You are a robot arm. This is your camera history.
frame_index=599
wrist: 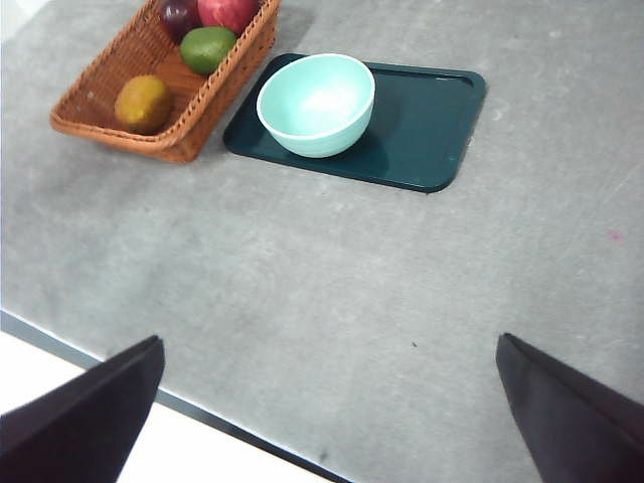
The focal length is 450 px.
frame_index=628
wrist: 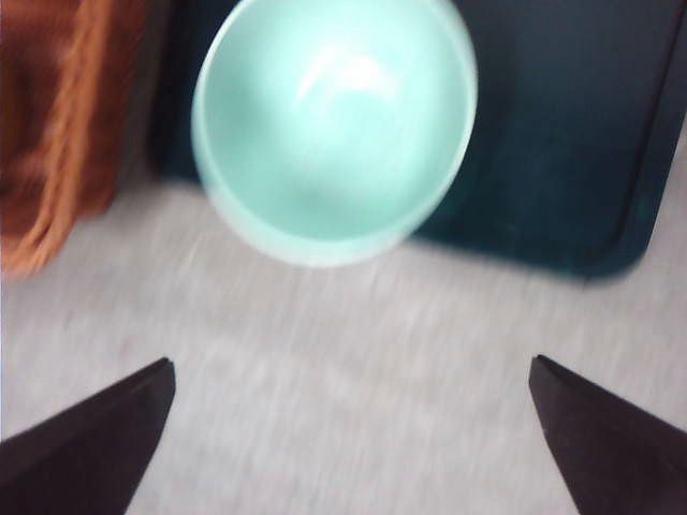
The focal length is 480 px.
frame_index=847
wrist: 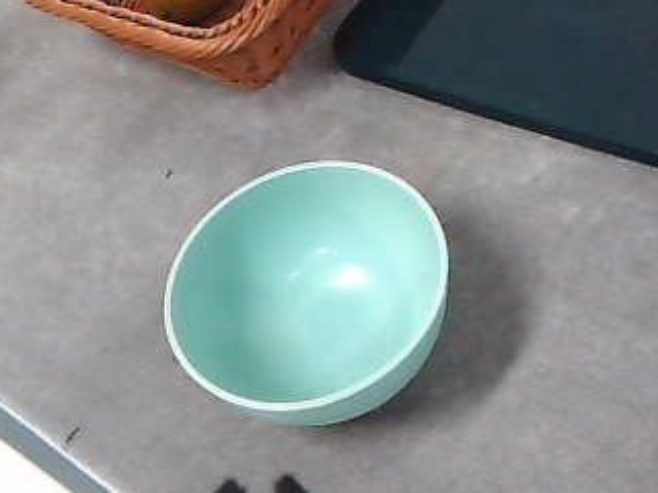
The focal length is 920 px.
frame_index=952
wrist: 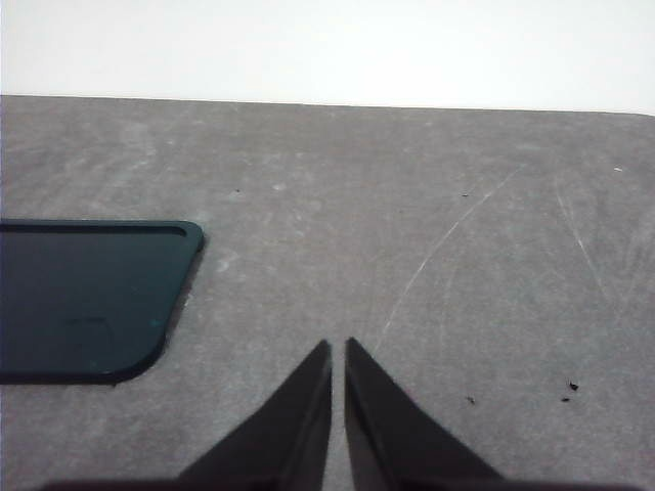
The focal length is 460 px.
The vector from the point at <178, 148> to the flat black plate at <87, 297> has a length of 27.1 centimeters.
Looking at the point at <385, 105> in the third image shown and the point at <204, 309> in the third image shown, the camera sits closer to the point at <204, 309> in the third image shown.
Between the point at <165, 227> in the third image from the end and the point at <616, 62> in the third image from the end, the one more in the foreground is the point at <616, 62> in the third image from the end.
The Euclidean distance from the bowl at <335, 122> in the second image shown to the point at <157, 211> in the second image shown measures 12.1 centimeters.
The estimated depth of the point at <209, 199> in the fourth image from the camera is 43.7 centimeters.
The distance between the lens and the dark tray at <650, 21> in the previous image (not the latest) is 47.1 centimeters.
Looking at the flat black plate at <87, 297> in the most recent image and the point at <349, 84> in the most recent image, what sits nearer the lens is the flat black plate at <87, 297> in the most recent image.
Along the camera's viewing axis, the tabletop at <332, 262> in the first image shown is 41.6 centimeters out.
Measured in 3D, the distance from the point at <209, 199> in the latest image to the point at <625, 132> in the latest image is 57.3 centimeters.
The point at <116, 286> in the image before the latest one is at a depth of 47.4 centimeters.
